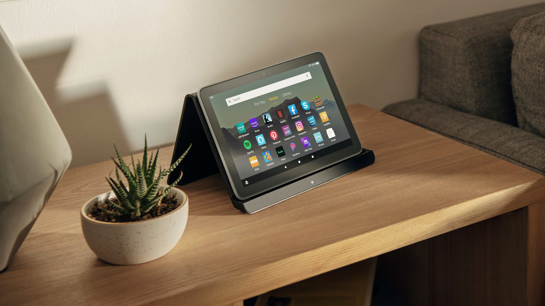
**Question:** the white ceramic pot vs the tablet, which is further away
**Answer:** The tablet

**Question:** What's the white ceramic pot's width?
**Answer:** Roughly 98mm

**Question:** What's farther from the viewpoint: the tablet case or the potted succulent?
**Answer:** The tablet case

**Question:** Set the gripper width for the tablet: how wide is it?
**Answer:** Roughly 206mm

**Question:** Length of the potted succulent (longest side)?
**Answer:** Roughly 145mm

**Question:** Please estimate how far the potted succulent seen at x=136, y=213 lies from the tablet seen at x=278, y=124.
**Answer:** Roughly 219mm

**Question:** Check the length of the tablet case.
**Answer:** Roughly 252mm

